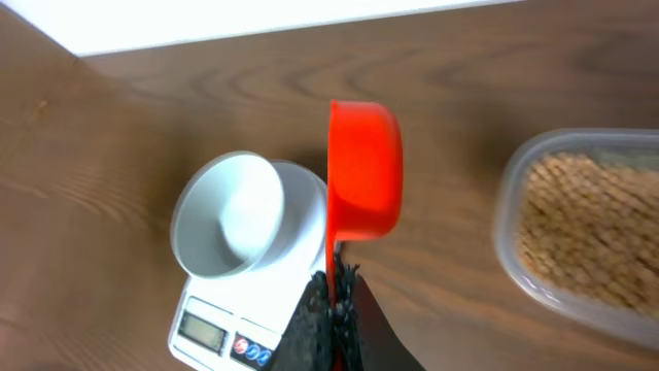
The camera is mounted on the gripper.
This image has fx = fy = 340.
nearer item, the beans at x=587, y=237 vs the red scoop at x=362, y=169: red scoop
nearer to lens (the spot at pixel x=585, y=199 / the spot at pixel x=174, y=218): spot at pixel x=585, y=199
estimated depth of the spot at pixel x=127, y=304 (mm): 414
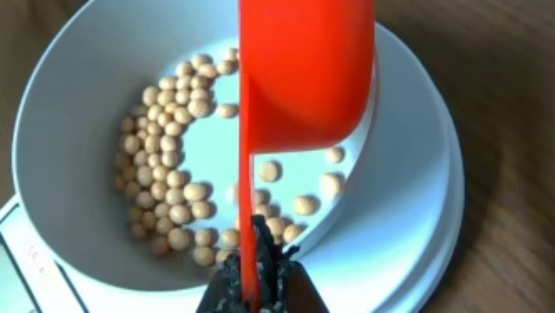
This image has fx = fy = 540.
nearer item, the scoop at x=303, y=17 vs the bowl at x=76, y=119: scoop
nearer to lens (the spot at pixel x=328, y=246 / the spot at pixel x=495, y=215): spot at pixel x=328, y=246
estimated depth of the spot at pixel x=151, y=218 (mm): 191
